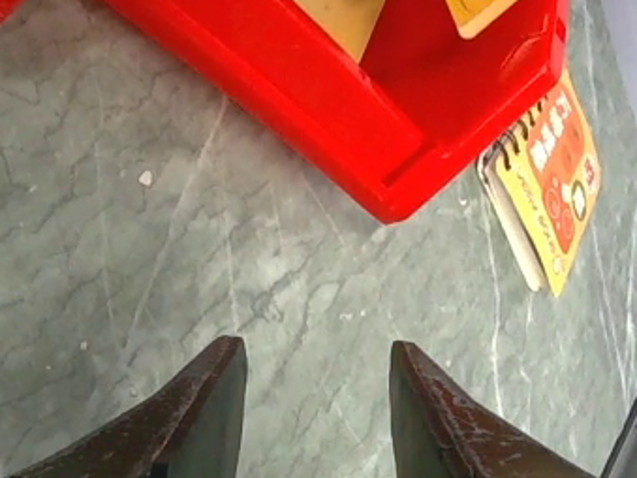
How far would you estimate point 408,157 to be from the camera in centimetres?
21.9

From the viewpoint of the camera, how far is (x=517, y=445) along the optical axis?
0.09 m

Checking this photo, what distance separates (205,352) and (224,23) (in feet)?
0.28

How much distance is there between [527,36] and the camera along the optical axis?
0.22 meters

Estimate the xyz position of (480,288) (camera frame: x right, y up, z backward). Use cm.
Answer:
(7.1, -2.2, -32.2)

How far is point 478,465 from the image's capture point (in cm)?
8.4

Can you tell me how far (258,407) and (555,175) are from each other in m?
0.21

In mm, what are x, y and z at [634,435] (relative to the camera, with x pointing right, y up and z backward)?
(189, -118, -433)

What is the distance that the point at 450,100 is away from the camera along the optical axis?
225 mm

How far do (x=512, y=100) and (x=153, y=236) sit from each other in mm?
109

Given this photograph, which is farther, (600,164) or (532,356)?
(600,164)

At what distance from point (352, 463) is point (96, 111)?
139 millimetres

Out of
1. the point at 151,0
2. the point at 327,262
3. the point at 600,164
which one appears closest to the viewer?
the point at 151,0

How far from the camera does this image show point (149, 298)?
0.20m

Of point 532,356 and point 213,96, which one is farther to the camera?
point 532,356

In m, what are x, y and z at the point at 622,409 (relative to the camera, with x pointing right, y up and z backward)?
(0.178, -0.100, -0.424)

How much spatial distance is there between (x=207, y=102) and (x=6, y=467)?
11.4 centimetres

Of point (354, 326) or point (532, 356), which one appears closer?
point (354, 326)

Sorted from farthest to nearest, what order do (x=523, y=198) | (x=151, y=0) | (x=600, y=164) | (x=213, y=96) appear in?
(x=600, y=164) > (x=523, y=198) > (x=213, y=96) > (x=151, y=0)

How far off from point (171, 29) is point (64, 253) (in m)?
0.06

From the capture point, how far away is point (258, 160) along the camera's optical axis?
0.761 feet

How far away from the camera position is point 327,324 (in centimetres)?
24.6

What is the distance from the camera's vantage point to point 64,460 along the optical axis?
0.09 m
